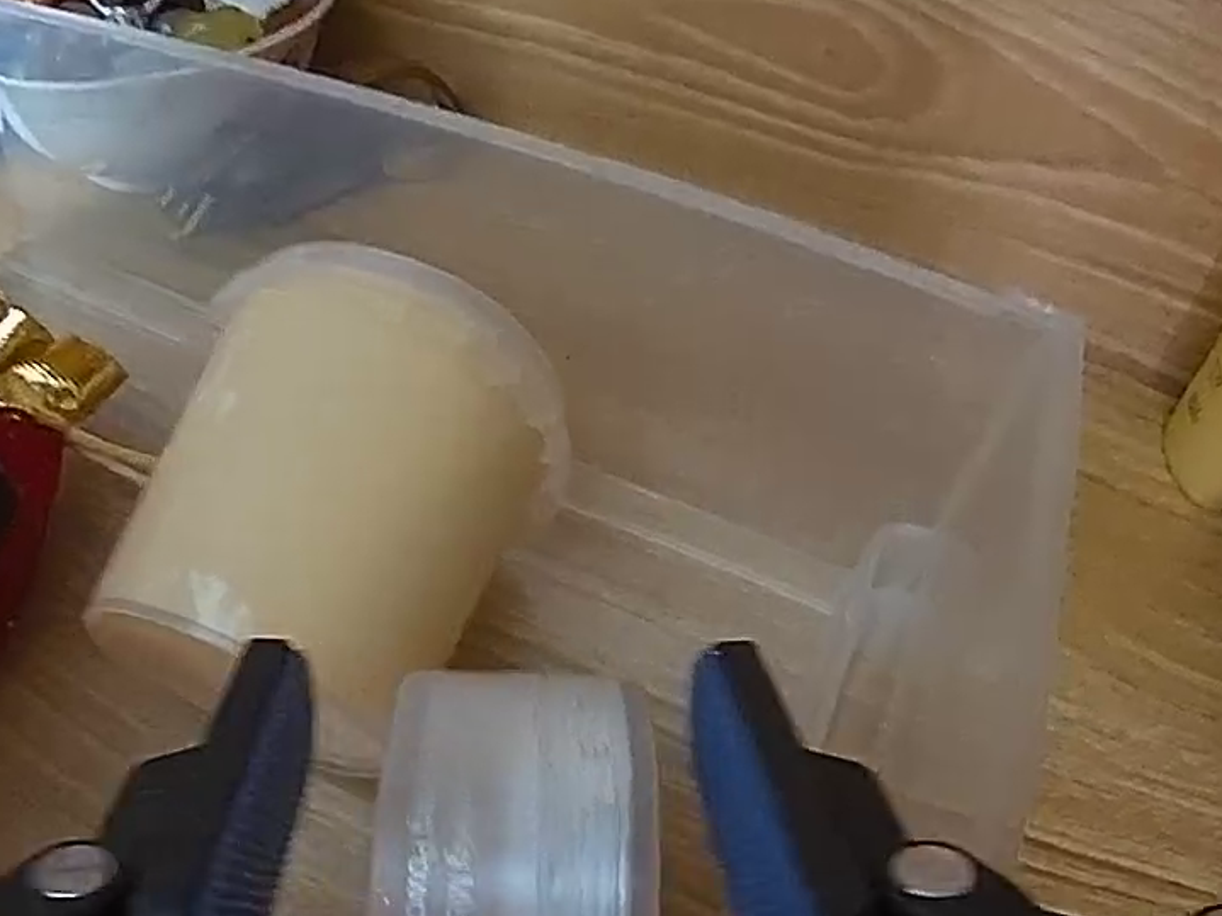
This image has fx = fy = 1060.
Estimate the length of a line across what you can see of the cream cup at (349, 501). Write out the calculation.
Physical size ≈ 5.4 cm
Opposite edges: (176, 424), (498, 568)
Apparent size = √((498 - 176)² + (568 - 424)²) = 353 px
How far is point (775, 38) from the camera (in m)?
0.264
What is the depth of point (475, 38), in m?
0.302
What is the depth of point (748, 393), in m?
0.198
